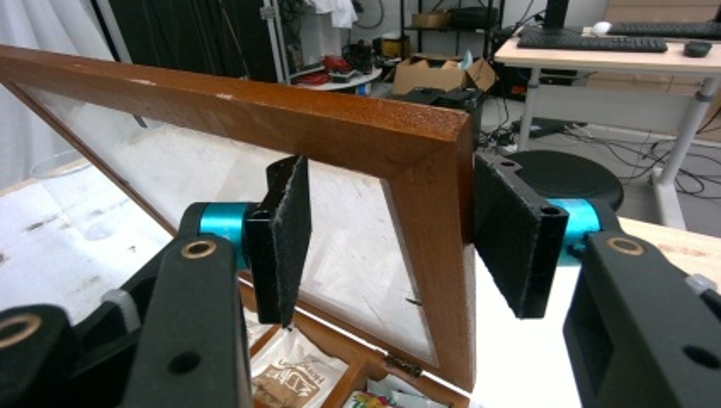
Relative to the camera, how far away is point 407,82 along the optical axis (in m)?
2.69

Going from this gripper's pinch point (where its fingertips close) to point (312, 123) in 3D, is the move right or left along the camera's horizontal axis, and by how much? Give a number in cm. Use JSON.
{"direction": "left", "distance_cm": 2.3}

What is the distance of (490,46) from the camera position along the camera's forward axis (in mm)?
2650

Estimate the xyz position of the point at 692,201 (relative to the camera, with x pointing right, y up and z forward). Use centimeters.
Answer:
(143.7, 0.8, 158.5)

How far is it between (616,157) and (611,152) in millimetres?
58

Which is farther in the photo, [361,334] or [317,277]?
[361,334]

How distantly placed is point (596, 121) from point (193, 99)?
1834mm

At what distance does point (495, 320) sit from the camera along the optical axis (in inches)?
12.17

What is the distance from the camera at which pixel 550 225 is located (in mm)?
75

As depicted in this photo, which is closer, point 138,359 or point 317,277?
point 138,359

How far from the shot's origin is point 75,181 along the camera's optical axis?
1.317 feet

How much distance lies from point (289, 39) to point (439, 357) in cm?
310.7

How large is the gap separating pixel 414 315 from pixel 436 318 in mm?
14

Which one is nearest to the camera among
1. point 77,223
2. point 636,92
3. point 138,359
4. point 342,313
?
point 138,359

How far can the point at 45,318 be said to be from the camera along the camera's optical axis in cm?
5.6

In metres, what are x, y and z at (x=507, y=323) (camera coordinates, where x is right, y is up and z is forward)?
(0.122, -0.100, 0.305)

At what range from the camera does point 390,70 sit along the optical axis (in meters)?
3.17

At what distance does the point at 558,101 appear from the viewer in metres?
1.59

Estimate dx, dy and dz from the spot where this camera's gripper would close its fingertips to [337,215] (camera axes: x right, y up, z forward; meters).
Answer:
(-0.018, 0.002, 0.034)

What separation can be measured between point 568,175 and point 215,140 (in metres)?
0.97

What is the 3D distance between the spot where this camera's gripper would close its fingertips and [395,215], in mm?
5

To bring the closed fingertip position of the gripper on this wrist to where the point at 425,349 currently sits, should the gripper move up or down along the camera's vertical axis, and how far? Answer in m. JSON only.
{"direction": "down", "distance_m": 0.071}

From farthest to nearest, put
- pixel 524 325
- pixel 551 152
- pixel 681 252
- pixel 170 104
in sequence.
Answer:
pixel 551 152
pixel 681 252
pixel 524 325
pixel 170 104

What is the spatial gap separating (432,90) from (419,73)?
788mm

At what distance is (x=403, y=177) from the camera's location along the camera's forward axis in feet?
0.33

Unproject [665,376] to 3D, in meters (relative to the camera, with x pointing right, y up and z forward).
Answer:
(0.040, -0.023, 0.048)

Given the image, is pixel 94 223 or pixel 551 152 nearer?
pixel 94 223
